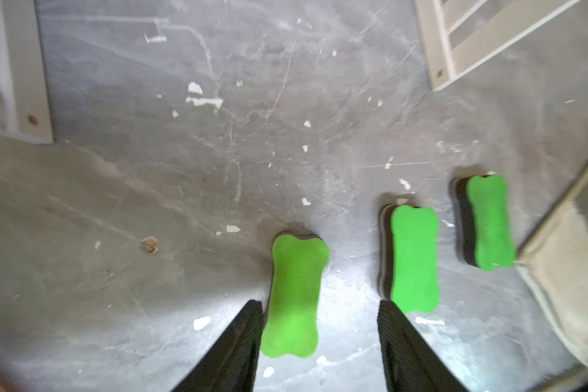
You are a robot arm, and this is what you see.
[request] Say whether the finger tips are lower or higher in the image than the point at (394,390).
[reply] In the image, the finger tips appear higher than the point at (394,390).
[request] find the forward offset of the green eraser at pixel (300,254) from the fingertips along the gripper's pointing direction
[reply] The green eraser at pixel (300,254): 4.7 cm.
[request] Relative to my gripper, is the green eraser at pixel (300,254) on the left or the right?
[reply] Going by the photo, left.
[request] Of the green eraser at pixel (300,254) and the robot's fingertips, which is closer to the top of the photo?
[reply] The green eraser at pixel (300,254) is nearer the top of the photo than the robot's fingertips.
